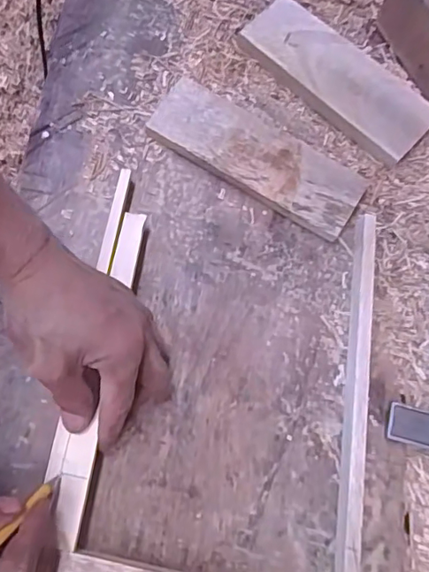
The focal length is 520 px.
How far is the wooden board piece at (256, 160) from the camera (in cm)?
49.0
